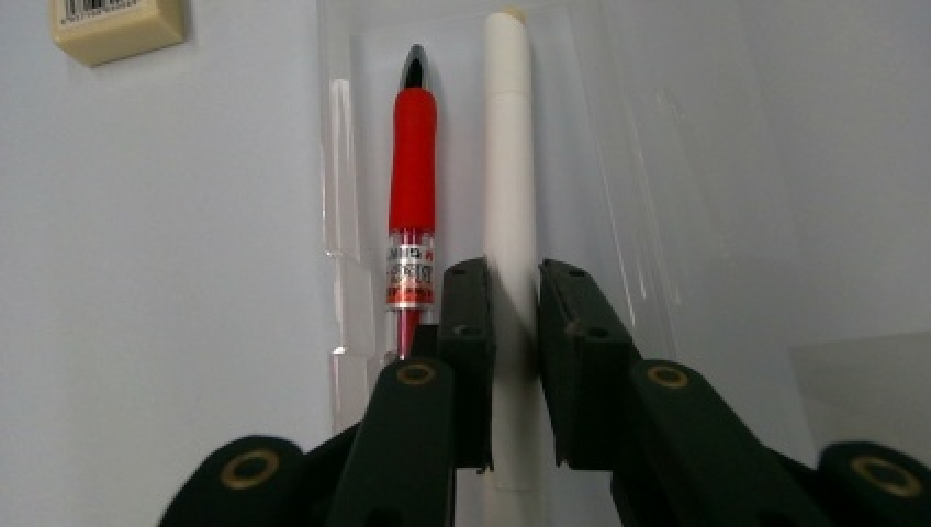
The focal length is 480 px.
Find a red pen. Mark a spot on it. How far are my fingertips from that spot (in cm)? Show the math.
Where the fingertips would meet: at (502, 291), depth ≈ 11.2 cm
Red pen: at (411, 214), depth ≈ 11.7 cm
Ahead = object depth − fingertip depth = 11.7 − 11.2 = 0.5 cm
Right of the fingertips ≈ -2.2 cm
Down from the fingertips ≈ -1.9 cm
Distance = √(ahead² + right² + down²) = √(0.5² + (-2.2)² + (-1.9)²) = 2.9 cm
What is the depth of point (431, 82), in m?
0.138
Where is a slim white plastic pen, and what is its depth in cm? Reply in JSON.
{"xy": [514, 477], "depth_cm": 8.3}
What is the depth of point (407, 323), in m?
0.111
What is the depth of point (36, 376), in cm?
12.9
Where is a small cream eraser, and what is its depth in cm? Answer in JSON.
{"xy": [104, 29], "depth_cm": 13.8}
